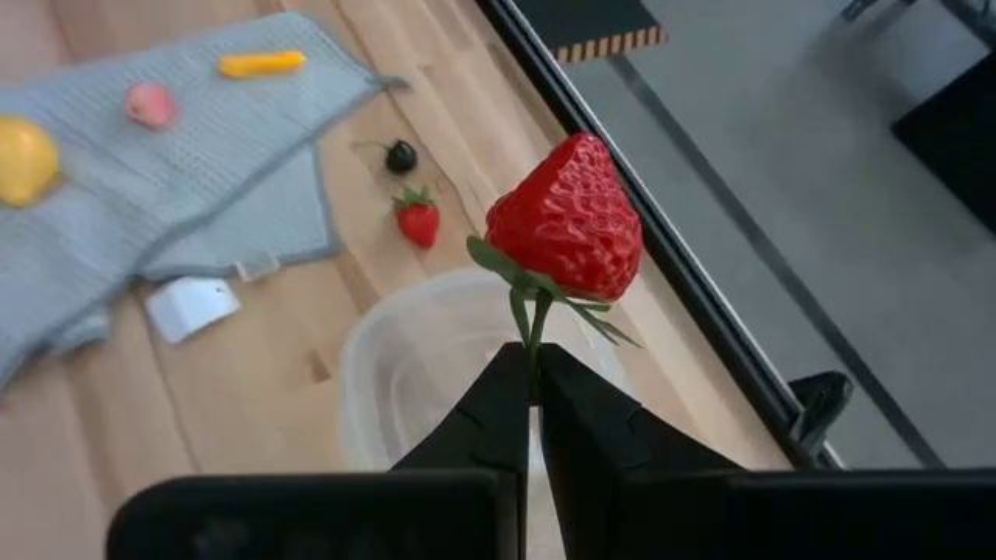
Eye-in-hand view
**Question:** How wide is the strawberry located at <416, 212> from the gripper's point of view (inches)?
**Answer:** 1.2 in

